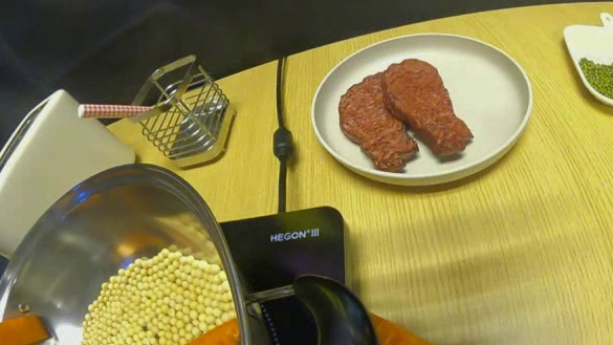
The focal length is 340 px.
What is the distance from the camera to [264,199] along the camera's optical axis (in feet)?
1.172

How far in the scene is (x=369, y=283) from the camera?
0.257 m

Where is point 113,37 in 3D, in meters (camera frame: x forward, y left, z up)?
(0.457, 0.324, 0.259)

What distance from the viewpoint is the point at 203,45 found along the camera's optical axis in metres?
0.487

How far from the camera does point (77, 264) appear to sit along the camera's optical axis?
0.214 m

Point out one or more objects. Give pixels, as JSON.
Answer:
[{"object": "black cord", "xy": [281, 138]}, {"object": "black induction cooktop", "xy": [286, 248]}, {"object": "white plate", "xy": [489, 94]}]

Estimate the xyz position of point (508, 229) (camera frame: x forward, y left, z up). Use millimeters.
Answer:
(235, -164, -52)

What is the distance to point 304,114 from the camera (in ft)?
1.385

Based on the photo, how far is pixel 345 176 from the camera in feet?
1.104

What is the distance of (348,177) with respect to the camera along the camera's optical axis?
1.096 ft

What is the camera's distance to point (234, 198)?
1.233 feet
